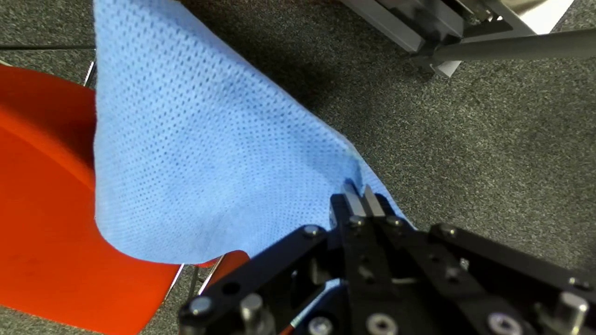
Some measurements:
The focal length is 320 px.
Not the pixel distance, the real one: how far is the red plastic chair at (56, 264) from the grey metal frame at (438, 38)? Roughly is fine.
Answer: Taking depth into account, the red plastic chair at (56, 264) and the grey metal frame at (438, 38) are 1076 mm apart.
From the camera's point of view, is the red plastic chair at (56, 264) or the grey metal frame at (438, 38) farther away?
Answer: For the grey metal frame at (438, 38) versus the red plastic chair at (56, 264), the deeper object is the grey metal frame.
